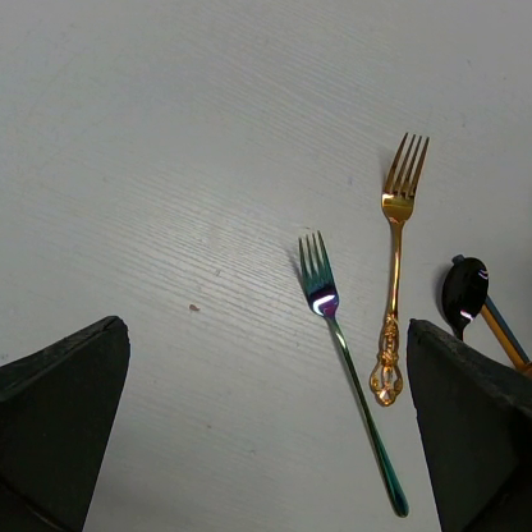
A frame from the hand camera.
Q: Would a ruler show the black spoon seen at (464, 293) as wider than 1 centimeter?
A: yes
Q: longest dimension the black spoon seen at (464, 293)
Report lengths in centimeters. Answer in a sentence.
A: Judging from the image, the black spoon seen at (464, 293) is about 5.2 centimeters long.
